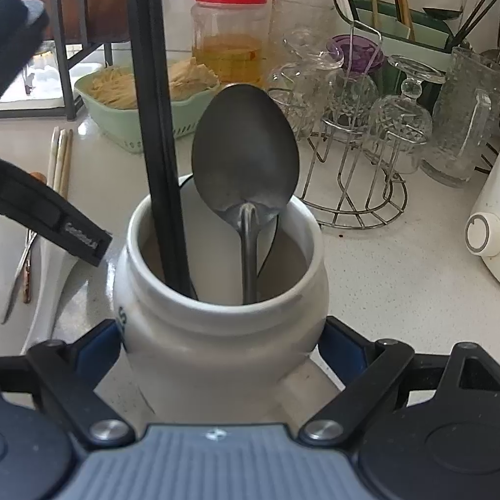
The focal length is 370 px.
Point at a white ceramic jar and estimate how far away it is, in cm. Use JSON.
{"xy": [205, 362], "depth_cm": 9.9}
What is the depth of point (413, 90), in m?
0.296
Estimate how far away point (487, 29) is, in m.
0.349
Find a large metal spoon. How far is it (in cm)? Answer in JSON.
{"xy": [246, 155], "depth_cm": 11.3}
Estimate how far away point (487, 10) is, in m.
0.318
